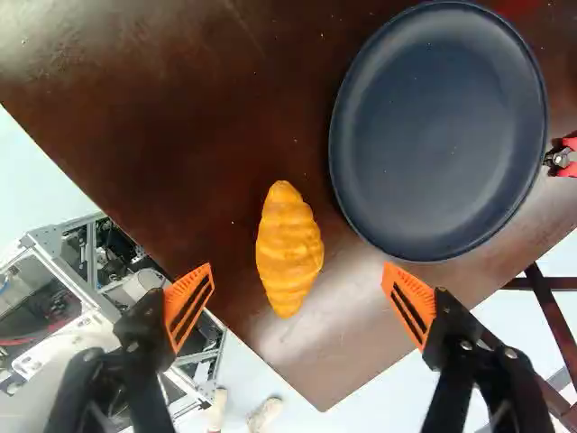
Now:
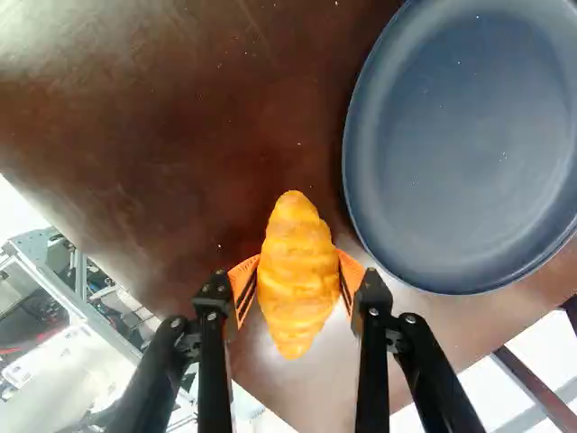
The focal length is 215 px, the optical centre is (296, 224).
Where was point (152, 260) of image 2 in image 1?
[178, 234]
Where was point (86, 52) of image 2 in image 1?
[131, 69]
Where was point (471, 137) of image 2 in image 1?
[428, 134]
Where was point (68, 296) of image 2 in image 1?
[80, 286]
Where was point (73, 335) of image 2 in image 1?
[85, 323]
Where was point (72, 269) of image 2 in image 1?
[83, 262]
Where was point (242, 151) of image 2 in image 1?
[251, 145]
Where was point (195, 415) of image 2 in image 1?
[199, 399]
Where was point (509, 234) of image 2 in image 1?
[465, 212]
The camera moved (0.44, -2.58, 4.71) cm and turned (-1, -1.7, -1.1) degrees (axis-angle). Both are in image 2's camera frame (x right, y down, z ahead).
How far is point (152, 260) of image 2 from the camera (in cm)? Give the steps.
In image 1: (178, 234)
Lens distortion: small
With the camera's turn undone = (178, 234) rotated by (1, 1.7, 1.1) degrees = (186, 228)
Shift in x = 186 − 152 = 34 px
Pixels from centre = 186 − 296 = -110 px
Depth = (focal length × move right − pixels from centre × move ahead) ÷ shift = (215 × 0.44 − (-110) × 4.71) ÷ 34 = (94.6 − (-518.1)) ÷ 34 = 612.7 ÷ 34 = 18.0 cm
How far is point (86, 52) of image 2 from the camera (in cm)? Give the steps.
In image 1: (131, 69)
Lens distortion: too large to triangulate
Depth ≈ 13.3 cm
